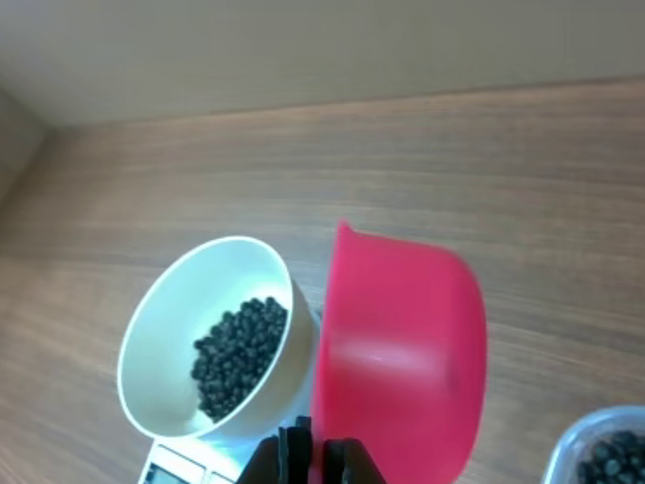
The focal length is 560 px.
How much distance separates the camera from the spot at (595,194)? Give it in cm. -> 43.5
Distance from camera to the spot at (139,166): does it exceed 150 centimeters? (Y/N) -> N.
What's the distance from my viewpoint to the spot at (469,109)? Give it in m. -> 0.550
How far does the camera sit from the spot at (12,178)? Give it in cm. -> 105.6
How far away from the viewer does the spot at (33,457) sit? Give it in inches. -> 24.1
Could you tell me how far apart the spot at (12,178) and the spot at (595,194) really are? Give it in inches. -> 40.0
